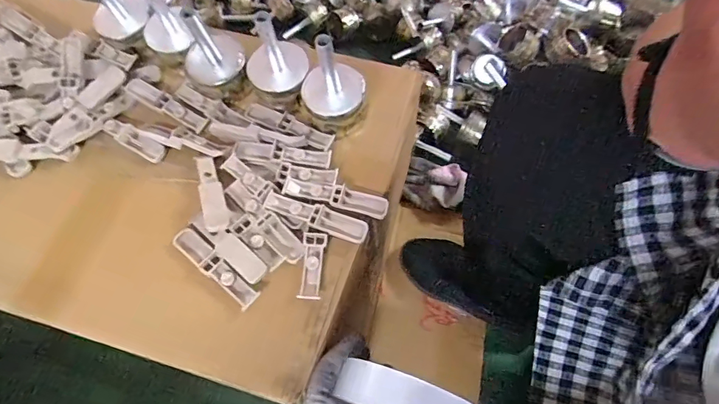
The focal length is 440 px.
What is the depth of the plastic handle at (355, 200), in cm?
41.4
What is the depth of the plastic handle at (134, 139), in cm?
45.5
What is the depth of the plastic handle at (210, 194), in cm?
41.6
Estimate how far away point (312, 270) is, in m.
0.386
